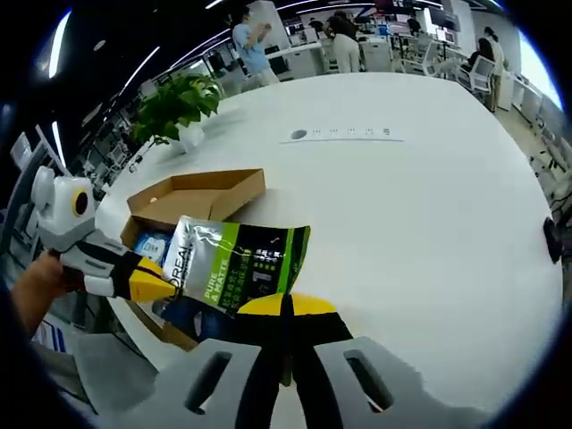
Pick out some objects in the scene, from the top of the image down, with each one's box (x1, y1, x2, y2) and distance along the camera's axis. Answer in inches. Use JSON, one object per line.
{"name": "green potted plant", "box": [132, 76, 221, 152], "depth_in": 18.7}
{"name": "open cardboard box", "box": [121, 169, 265, 350], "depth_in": 11.9}
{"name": "blue plastic packet", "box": [134, 231, 172, 267], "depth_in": 12.2}

